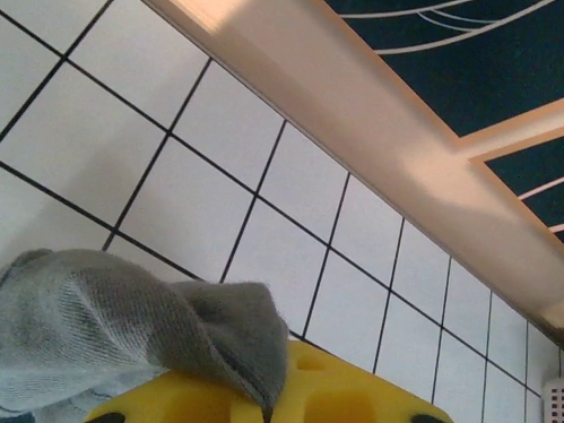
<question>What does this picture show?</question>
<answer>A tilted close view of a white tiled surface with dark grid lines, with a grey cloth and yellow gripper parts at the bottom and a pale frame around dark openings at the upper right.</answer>
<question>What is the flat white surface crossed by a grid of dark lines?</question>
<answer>A tiled surface</answer>
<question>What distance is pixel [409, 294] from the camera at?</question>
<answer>530 millimetres</answer>
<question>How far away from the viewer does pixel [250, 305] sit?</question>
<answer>87 millimetres</answer>
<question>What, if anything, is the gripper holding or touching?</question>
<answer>A grey cloth</answer>
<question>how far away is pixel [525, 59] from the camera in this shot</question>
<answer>369 millimetres</answer>
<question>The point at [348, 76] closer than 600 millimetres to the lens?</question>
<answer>yes</answer>
